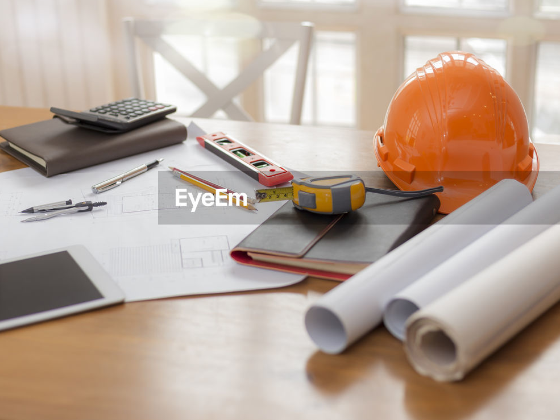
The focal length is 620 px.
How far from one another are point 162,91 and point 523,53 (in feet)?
5.43

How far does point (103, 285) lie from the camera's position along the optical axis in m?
0.65

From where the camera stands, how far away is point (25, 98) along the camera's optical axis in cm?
287

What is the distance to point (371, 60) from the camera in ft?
8.77

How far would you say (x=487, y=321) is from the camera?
505 mm

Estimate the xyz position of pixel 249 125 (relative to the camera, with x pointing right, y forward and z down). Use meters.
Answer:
(-0.06, 1.25, -0.17)

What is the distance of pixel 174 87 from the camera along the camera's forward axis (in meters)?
3.04

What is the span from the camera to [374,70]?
8.83ft

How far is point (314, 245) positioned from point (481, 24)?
2.14 metres

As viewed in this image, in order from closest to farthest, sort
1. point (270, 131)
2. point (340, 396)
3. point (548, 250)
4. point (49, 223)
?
point (340, 396) < point (548, 250) < point (49, 223) < point (270, 131)

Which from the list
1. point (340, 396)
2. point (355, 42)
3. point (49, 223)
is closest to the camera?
point (340, 396)

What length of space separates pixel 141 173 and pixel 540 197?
577mm

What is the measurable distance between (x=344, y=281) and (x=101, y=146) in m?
0.53

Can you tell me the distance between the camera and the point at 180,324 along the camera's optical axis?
1.97 feet

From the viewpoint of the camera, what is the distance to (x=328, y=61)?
284cm

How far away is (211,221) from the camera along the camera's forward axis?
31.6 inches

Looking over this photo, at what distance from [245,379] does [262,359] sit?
0.03 meters

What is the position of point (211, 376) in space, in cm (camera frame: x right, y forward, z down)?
(-6, 53, 14)

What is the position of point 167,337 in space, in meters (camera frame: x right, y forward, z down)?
(-0.10, 0.58, 0.12)

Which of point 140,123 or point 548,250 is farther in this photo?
point 140,123

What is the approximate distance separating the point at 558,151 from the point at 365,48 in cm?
169

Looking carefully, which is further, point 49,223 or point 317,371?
point 49,223

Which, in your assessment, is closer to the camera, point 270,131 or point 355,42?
point 270,131
